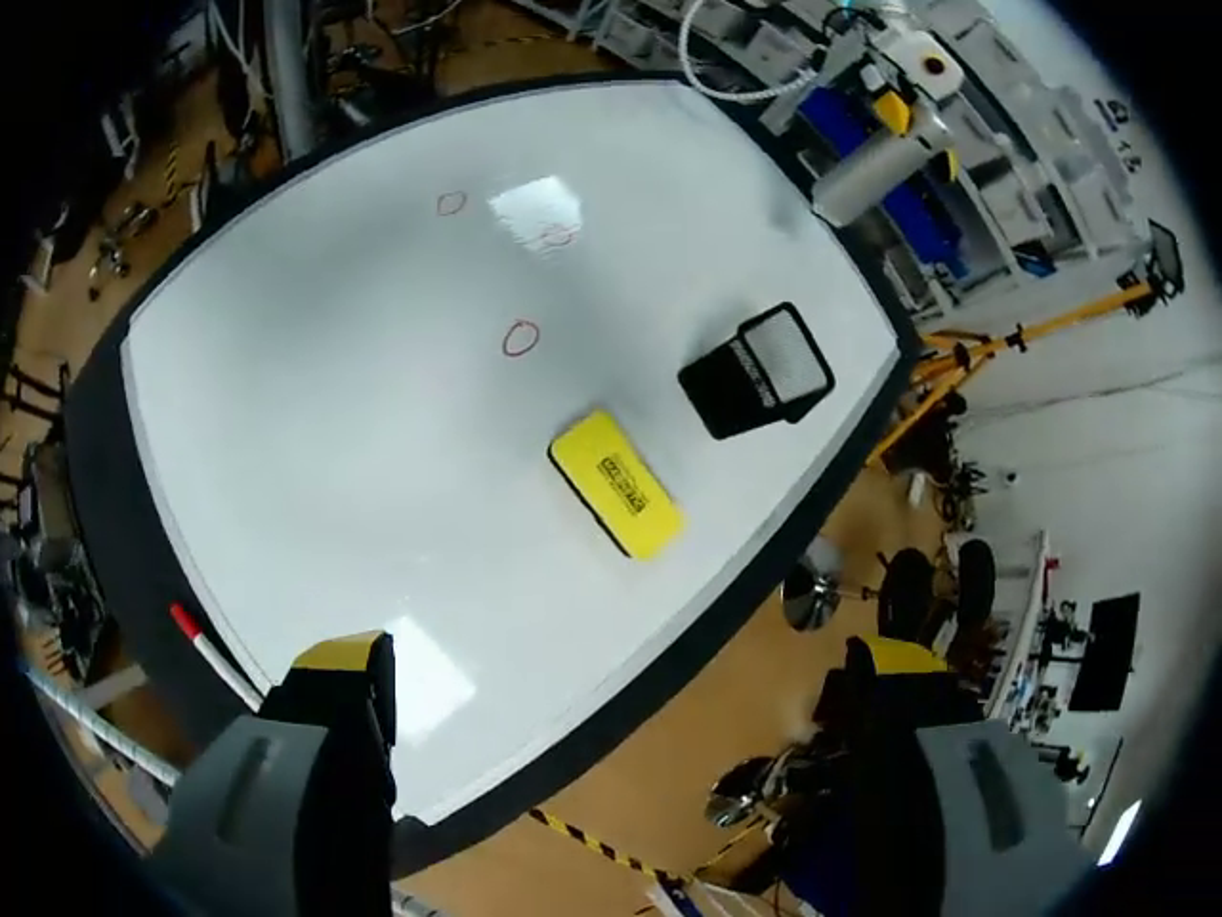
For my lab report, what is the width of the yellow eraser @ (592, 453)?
About 5.3 cm
